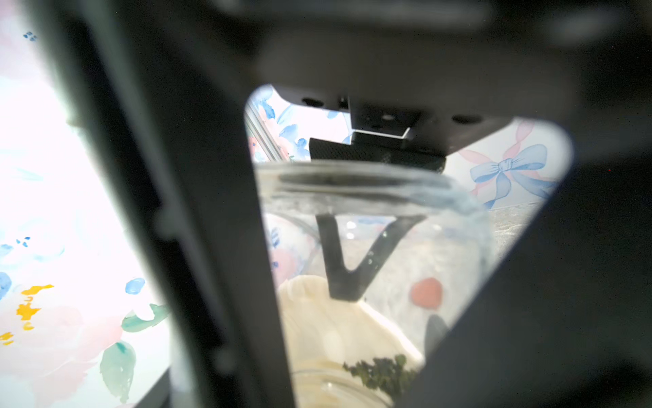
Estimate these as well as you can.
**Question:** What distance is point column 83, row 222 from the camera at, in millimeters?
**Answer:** 376

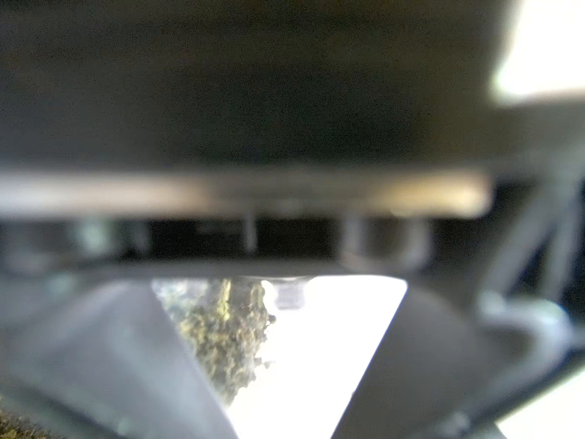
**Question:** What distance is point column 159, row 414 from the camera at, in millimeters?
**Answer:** 59

